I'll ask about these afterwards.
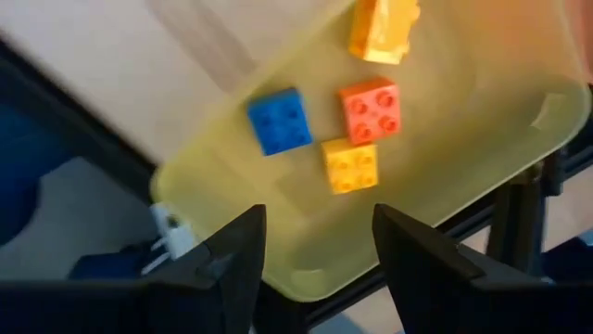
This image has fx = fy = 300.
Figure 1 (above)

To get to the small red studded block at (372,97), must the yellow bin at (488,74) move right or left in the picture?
left
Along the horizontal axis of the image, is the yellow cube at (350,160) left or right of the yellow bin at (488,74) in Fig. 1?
left
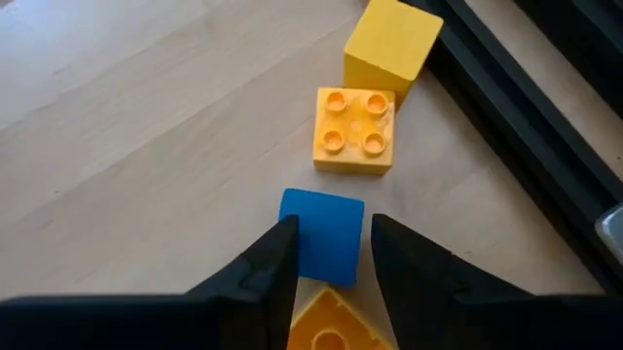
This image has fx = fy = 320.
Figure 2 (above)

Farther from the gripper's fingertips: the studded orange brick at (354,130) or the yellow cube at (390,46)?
yellow cube
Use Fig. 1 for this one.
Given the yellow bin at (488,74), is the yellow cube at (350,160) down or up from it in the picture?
down
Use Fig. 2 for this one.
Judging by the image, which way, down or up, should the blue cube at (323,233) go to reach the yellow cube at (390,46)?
up
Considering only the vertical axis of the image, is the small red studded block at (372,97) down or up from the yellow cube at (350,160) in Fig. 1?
up
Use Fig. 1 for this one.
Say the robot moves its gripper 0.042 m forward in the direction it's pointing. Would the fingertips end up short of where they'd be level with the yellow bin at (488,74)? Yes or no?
yes
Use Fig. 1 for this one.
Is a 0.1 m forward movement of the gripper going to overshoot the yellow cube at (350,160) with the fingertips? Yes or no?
yes
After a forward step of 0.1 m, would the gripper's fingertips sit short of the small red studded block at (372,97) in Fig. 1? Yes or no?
no
